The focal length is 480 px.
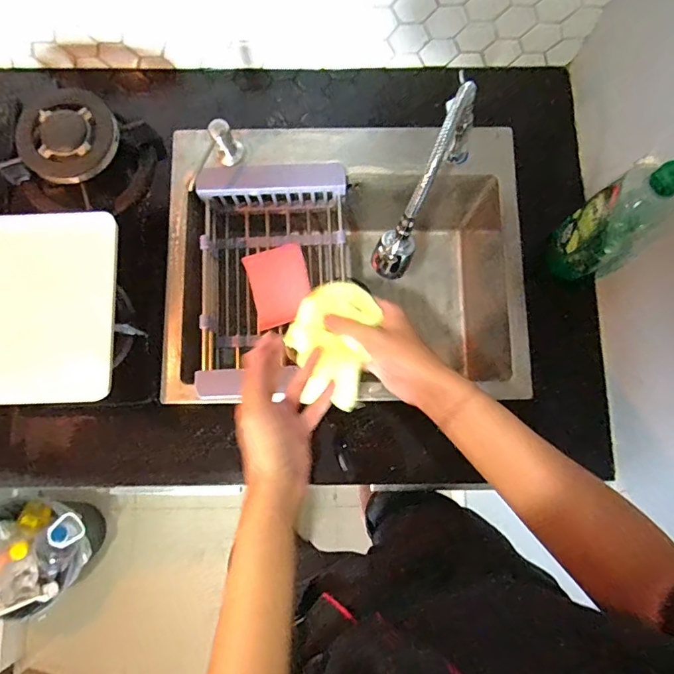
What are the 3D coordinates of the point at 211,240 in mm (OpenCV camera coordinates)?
(-183, -141, 694)

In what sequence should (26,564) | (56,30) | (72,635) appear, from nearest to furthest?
(56,30)
(26,564)
(72,635)

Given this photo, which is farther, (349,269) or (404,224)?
(349,269)

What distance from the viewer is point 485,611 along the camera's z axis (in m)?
0.43

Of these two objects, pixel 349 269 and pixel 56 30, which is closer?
pixel 56 30

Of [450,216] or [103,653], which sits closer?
[450,216]

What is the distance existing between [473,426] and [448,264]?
447mm

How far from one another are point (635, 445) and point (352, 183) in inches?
19.58

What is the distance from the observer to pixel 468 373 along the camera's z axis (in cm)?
79.8

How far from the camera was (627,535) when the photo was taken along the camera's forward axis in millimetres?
382

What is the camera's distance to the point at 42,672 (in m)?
1.18

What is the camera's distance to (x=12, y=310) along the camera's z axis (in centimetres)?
55.7

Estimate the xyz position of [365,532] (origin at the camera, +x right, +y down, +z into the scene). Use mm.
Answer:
(70, 474, 1155)

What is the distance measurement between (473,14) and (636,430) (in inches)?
21.98

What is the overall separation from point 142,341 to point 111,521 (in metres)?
0.93

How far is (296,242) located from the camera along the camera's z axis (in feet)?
2.39

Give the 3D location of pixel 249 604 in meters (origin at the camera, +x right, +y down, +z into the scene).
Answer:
(-0.068, 0.208, 0.370)

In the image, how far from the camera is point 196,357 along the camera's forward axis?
0.63 metres

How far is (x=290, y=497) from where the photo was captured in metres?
0.41

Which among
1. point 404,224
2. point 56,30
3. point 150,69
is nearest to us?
point 404,224

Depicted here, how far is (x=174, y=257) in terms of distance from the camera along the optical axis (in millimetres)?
651

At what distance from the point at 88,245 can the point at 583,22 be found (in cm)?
69.2

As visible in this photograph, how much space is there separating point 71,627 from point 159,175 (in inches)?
49.30
